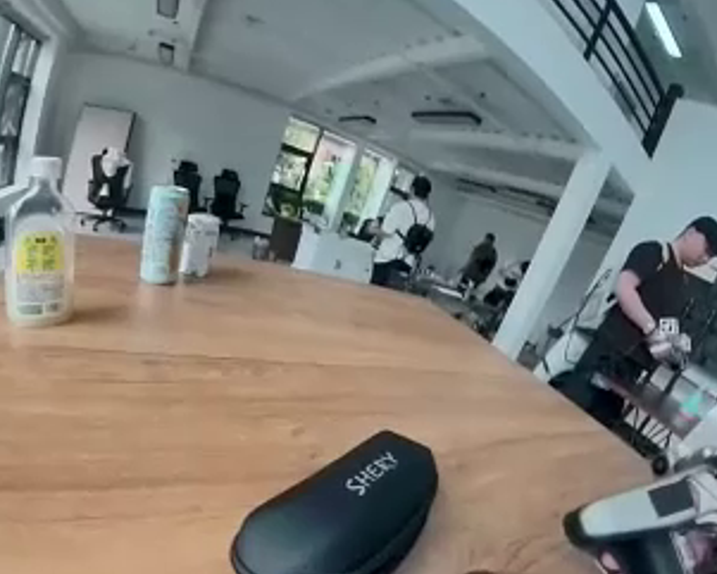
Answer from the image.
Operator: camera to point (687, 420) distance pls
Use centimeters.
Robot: 110.9 cm.
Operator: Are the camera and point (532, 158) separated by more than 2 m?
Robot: Yes.
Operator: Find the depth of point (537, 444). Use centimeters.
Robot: 41.9 cm.
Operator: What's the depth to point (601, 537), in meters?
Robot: 0.148 m.
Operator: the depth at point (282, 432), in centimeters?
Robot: 29.7 cm.
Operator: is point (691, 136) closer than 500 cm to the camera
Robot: Yes.
